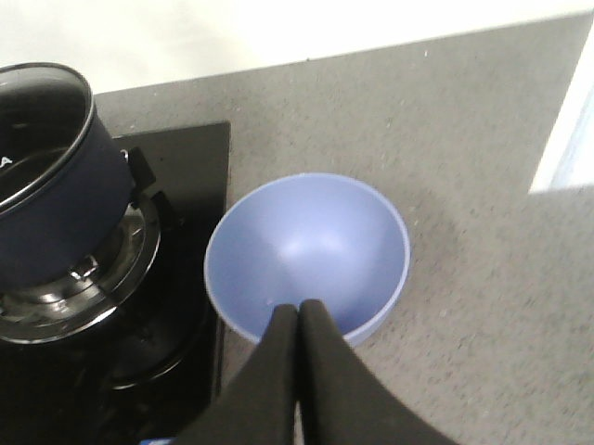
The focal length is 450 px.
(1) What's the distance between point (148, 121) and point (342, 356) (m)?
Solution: 0.534 m
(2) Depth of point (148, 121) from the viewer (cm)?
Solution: Somewhere near 56.2 cm.
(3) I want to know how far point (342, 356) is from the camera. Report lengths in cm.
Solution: Maybe 8.6 cm.
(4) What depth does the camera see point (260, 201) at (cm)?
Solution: The camera is 37.5 cm from point (260, 201).
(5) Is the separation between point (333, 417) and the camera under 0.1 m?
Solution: yep
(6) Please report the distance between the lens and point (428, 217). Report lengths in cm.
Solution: Around 41.8 cm.
